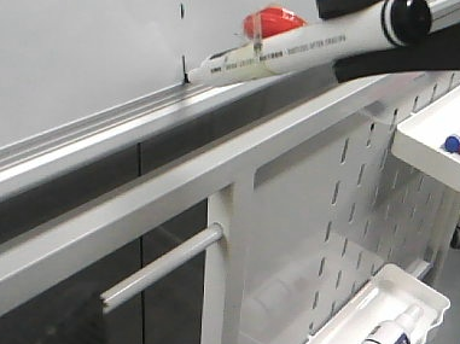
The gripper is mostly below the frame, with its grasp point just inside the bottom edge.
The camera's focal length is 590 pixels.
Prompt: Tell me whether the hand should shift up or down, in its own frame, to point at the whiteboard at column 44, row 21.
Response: Up.

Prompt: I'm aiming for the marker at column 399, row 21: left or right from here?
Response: Right.

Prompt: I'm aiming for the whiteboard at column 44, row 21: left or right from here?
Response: Left.

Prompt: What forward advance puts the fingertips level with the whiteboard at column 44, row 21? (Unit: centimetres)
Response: 12.1 centimetres.

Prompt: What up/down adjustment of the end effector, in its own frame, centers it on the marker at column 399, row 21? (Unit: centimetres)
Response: Up 4.8 centimetres.

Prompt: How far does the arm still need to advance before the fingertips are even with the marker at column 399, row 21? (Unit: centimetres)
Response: 8.5 centimetres.

